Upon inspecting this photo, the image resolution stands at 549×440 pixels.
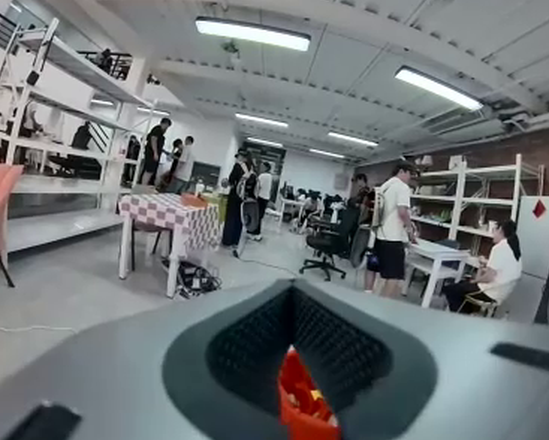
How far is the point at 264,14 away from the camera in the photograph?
1.703 m

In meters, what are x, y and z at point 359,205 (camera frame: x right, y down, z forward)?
(1.150, -0.169, 2.927)

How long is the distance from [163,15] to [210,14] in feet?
2.166

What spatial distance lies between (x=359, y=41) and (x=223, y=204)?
290.6 cm

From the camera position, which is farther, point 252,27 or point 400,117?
point 400,117

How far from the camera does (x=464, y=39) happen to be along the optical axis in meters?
1.270

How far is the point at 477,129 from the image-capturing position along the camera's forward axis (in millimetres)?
2603

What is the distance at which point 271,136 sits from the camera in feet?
15.026

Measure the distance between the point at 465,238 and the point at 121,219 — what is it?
509.4 centimetres

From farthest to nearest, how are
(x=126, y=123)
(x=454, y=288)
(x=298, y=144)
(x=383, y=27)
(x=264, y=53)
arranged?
(x=298, y=144) > (x=126, y=123) > (x=264, y=53) > (x=454, y=288) > (x=383, y=27)

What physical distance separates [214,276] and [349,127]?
3.972 metres

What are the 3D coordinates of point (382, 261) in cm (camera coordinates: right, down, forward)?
(104.6, 43.4, 211.2)

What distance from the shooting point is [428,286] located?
1.835 metres

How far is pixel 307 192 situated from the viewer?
4.689 metres

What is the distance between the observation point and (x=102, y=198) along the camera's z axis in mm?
2917

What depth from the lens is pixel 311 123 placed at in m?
4.415

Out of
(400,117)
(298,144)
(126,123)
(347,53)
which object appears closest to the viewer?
(347,53)

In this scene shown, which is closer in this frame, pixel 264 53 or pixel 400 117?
pixel 264 53

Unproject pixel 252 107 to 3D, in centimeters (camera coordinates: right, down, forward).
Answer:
(-50.7, -238.6, 437.9)

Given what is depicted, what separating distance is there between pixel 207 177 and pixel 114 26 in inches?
130.33

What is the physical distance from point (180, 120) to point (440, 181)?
557.0cm

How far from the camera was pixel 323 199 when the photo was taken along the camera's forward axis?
468.2cm
